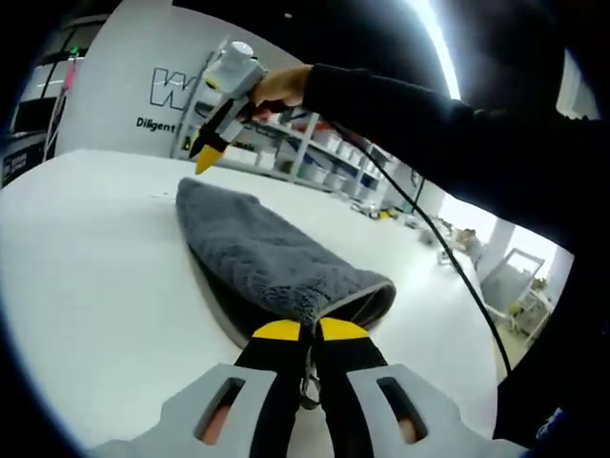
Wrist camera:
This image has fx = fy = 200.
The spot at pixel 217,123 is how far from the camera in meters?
0.26
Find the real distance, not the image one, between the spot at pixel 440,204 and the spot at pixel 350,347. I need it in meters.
5.92
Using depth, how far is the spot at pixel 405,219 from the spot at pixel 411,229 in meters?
0.12
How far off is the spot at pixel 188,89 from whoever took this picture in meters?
1.62
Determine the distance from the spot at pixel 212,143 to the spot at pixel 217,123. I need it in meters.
0.03
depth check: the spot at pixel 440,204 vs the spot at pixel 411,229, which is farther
spot at pixel 440,204
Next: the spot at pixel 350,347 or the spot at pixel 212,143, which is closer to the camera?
spot at pixel 350,347
